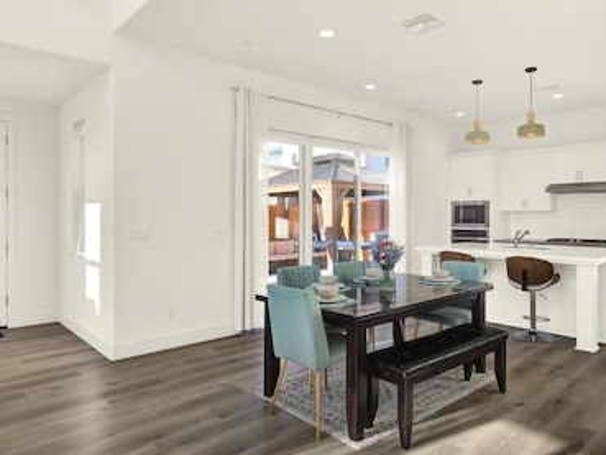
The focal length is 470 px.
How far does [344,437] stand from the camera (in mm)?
2859

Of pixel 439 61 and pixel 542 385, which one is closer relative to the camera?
pixel 542 385

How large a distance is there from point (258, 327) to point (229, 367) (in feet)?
4.36

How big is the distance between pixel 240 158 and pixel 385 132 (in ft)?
8.48

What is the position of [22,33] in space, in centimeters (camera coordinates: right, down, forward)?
(-230, -162, 426)

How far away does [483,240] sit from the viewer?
742 centimetres

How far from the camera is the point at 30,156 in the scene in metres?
6.24

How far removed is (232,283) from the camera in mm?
5389

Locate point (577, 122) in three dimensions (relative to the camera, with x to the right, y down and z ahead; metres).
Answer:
(4.31, -1.65, 6.83)

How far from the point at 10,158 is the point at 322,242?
3.87 metres

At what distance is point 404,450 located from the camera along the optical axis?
2653mm

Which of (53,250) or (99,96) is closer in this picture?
(99,96)

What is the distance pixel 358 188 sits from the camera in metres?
6.76

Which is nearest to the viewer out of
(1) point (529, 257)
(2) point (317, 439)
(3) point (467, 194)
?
(2) point (317, 439)

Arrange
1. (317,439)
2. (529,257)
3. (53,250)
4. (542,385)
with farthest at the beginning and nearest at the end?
(53,250), (529,257), (542,385), (317,439)

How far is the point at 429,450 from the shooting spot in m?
2.64

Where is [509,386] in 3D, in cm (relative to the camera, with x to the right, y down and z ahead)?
(162, 124, 349)

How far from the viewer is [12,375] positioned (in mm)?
4336

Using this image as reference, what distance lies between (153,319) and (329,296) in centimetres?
241

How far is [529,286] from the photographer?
444 centimetres

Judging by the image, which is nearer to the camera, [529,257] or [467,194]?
[529,257]

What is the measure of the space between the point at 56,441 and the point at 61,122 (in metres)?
4.43

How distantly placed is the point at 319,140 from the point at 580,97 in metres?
3.68
